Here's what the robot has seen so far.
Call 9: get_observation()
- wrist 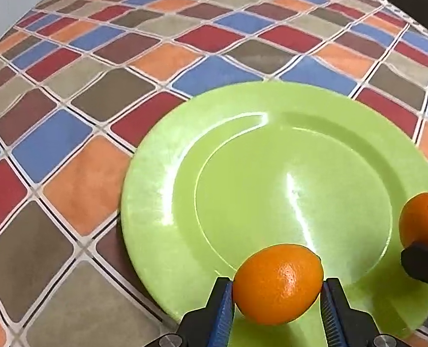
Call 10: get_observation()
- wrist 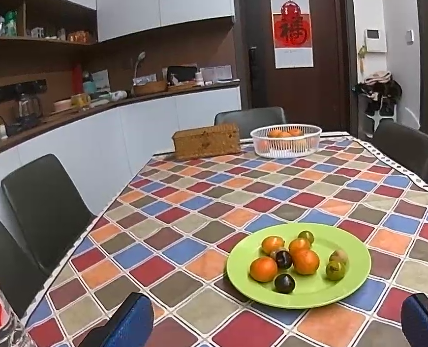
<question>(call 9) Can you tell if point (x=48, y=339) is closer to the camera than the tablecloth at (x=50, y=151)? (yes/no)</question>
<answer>yes</answer>
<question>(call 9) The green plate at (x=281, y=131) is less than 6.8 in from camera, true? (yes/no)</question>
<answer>no</answer>
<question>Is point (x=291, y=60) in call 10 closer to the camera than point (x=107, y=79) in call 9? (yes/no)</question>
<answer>no</answer>
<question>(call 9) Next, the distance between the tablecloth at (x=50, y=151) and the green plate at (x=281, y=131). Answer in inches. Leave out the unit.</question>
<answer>7.7</answer>
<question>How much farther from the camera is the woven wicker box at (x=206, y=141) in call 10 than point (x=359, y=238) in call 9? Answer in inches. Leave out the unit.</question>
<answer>38.5</answer>
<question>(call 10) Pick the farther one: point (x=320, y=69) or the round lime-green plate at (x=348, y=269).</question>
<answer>point (x=320, y=69)</answer>
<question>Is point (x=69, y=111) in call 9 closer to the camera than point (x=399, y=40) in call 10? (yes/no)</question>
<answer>yes</answer>
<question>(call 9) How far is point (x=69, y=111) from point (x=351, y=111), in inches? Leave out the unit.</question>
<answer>10.2</answer>
